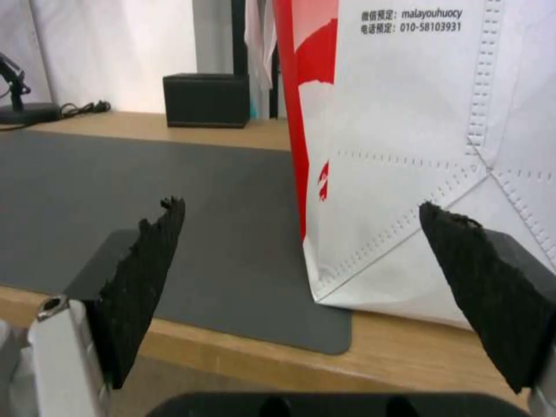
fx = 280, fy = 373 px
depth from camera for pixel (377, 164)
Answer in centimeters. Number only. 19.7
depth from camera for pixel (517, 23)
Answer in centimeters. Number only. 15.8
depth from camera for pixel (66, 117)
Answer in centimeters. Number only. 83.1
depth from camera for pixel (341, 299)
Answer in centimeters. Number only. 23.2
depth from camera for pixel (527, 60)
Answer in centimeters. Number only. 16.0
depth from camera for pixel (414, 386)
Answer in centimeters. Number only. 18.9
